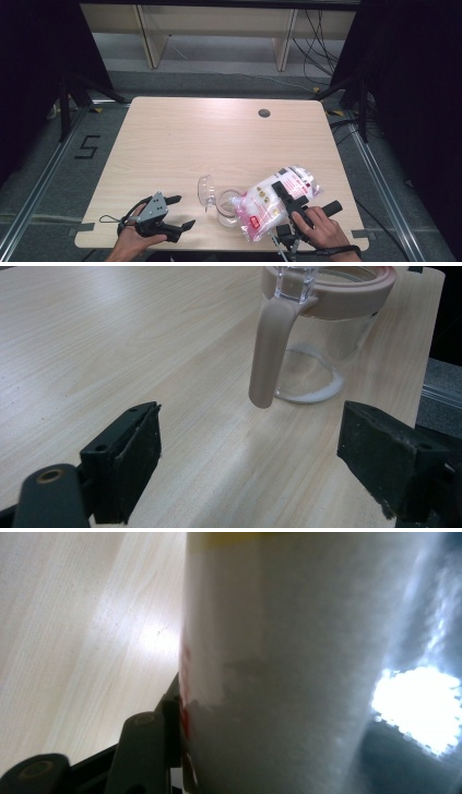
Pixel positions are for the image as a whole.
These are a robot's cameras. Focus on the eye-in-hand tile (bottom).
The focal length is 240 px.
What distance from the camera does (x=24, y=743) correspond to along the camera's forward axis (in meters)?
0.176

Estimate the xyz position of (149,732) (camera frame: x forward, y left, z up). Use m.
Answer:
(0.069, 0.024, -0.020)

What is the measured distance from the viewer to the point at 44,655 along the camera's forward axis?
170mm

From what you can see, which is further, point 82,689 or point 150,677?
point 150,677

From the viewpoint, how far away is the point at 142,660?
32.5 cm

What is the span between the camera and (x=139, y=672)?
32.9 centimetres

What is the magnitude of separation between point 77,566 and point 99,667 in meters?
0.101

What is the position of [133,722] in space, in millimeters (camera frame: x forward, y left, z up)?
(73, 30, -18)

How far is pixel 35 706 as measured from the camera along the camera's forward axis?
17.5 centimetres

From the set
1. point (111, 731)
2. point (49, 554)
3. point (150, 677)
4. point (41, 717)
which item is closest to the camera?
point (49, 554)

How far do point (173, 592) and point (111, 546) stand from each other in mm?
157

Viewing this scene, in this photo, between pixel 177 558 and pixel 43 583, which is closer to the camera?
pixel 43 583

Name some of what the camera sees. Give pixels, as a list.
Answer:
- bag [283,667]

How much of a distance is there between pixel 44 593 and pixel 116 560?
0.077 meters

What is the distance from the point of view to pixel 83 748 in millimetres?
251

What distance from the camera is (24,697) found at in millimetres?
164

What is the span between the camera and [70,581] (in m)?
0.173

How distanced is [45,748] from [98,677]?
75mm
